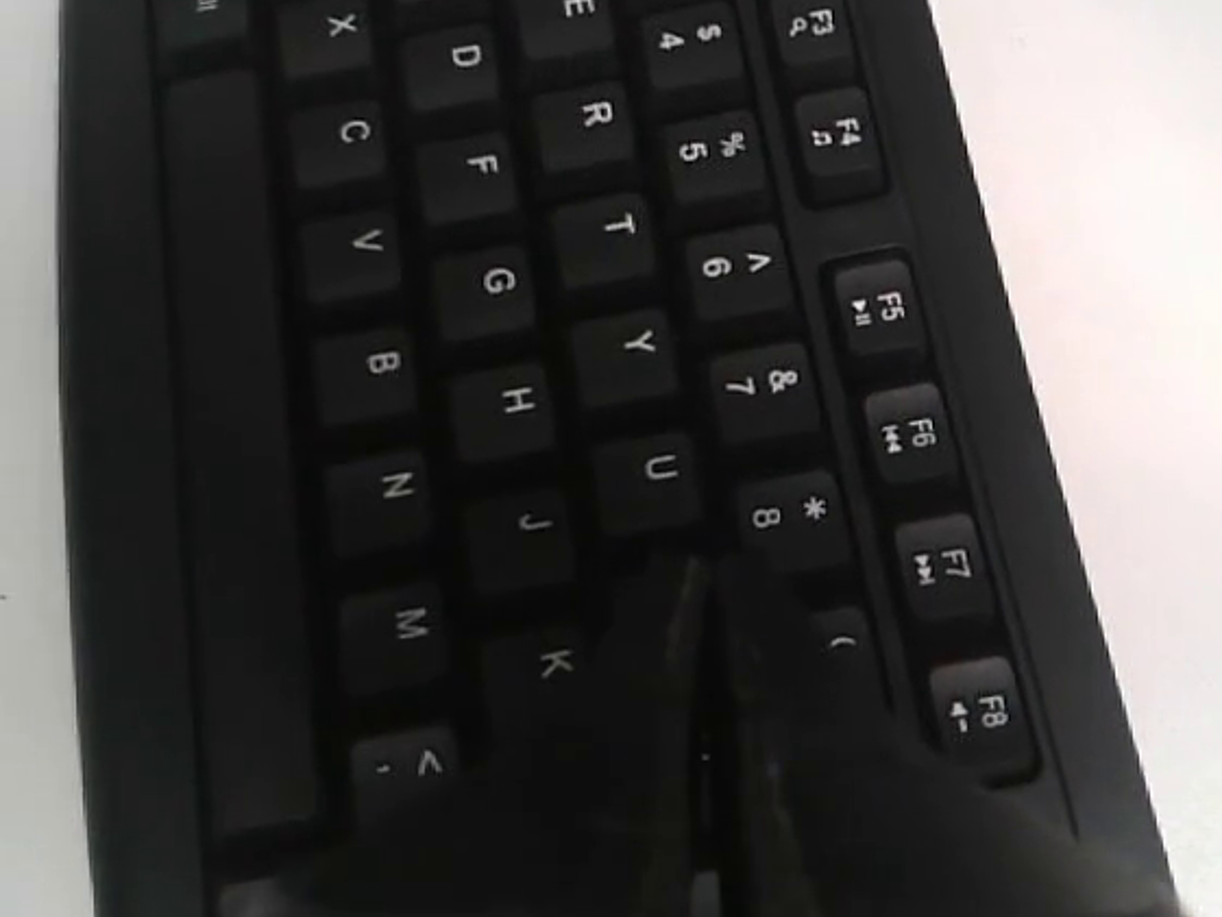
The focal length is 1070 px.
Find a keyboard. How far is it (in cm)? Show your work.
Position in the image: (436, 297)
Opposite edges: (69, 433), (1020, 355)
Size in pixels = sqrt((1020 - 69)^2 + (433 - 355)^2) = 954 px
Real size ≈ 14.2 cm
Depth = focal length * real size / size in pixels = 1070 * 14.2 / 954 = 15.9 cm
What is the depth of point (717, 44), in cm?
16.8
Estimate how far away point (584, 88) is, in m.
0.167
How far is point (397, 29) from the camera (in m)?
0.172
